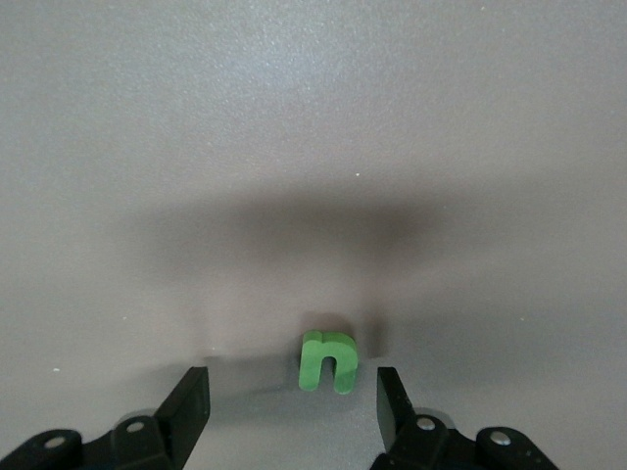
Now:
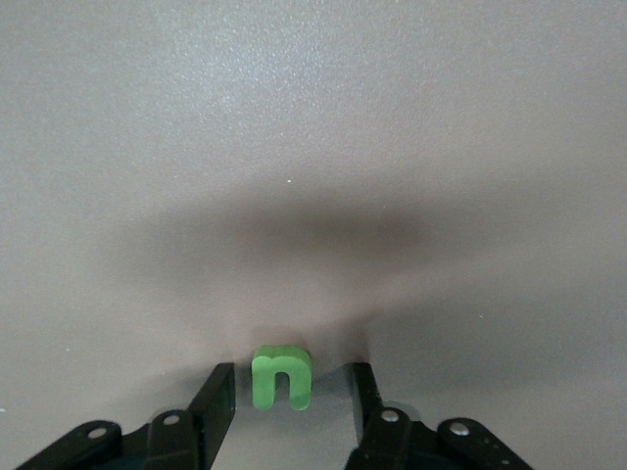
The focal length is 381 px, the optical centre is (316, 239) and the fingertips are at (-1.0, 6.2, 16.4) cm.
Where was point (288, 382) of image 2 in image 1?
[333, 366]
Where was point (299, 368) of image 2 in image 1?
[347, 354]
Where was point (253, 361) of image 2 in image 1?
[303, 345]
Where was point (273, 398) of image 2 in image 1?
[318, 380]
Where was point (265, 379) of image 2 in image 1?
[312, 362]
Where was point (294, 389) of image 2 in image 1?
[340, 373]
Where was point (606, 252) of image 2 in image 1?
out of view
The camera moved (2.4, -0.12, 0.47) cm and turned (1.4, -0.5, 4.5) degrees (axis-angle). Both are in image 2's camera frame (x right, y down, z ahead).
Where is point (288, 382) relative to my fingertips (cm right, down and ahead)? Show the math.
In image 1: (333, 366)
Lens distortion: small
With the camera's turn undone = (333, 366) rotated by (-1.4, 0.5, -4.5) degrees = (347, 375)
Shift in x = 347 - 288 = 59 px
Pixels from centre = 347 - 316 = 31 px
Depth = (focal length × move right - pixels from centre × move ahead) / shift = (381 × 2.4 - 31 × 0.47) / 59 = (914.4 - 14.57) / 59 = 899.83 / 59 = 15.3 cm
Right of the camera = (x - centre x) × depth / focal length = (288 - 316) × 15.3 / 381 = -1.1 cm
Down from the camera = (y - centre y) × depth / focal length = (382 - 239) × 15.3 / 381 = 5.7 cm
From the fingertips = (right, down, depth) - fingertips = (-1.1, 5.7, 15.3) - (-1.0, 6.2, 16.4) = (-0.1, -0.5, -1.1) cm
Between the fingers? yes
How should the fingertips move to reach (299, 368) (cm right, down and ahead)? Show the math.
In image 1: (347, 354)
Lens distortion: small
With the camera's turn undone = (347, 354) rotated by (-1.4, 0.5, -4.5) degrees = (360, 361)
Shift in x = 360 - 299 = 61 px
Pixels from centre = 360 - 316 = 44 px
Depth = (focal length × move right - pixels from centre × move ahead) / shift = (381 × 2.4 - 44 × 0.47) / 61 = (914.4 - 20.68) / 61 = 893.72 / 61 = 14.7 cm
Right of the camera = (x - centre x) × depth / focal length = (299 - 316) × 14.7 / 381 = -0.7 cm
Down from the camera = (y - centre y) × depth / focal length = (368 - 239) × 14.7 / 381 = 5.0 cm
From the fingertips = (right, down, depth) - fingertips = (-0.7, 5.0, 14.7) - (-1.0, 6.2, 16.4) = (0.3, -1.2, -1.7) cm
Between the fingers? maybe
